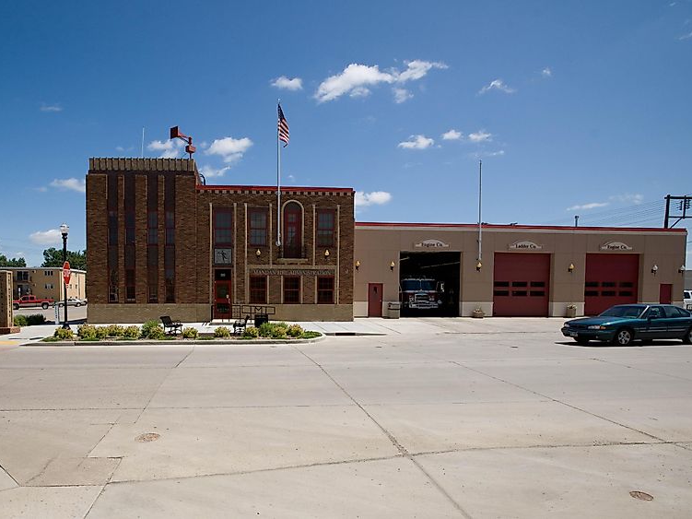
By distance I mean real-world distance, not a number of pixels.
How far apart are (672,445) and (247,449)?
5.43m

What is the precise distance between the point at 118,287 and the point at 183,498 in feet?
73.3

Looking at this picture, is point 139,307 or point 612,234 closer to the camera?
point 139,307

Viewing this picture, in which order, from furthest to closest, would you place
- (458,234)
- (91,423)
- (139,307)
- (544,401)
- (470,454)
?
(458,234)
(139,307)
(544,401)
(91,423)
(470,454)

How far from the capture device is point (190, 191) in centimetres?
2469

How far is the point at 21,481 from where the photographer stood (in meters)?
4.92

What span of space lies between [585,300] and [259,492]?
101ft

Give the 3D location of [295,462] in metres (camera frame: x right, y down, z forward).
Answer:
(-0.57, 2.30, 5.39)

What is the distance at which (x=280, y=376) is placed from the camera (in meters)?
10.6

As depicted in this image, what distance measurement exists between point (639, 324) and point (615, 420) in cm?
1082

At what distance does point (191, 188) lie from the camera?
24.7 metres

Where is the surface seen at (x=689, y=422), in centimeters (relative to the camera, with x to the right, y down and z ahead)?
(522, 248, 710)

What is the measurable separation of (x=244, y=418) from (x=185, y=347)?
989 cm

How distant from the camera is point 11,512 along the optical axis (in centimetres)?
425

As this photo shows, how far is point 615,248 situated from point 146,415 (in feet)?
102

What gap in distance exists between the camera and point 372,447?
5893 millimetres

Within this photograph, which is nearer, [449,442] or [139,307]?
[449,442]

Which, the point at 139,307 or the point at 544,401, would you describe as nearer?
the point at 544,401

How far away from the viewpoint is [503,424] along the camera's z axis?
22.7 feet

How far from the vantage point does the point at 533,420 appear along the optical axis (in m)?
7.10

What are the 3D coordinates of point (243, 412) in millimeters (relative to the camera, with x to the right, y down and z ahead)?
(-1610, 2410, 7501)

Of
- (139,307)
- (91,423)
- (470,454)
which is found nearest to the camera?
(470,454)

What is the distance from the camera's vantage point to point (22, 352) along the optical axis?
14885 mm
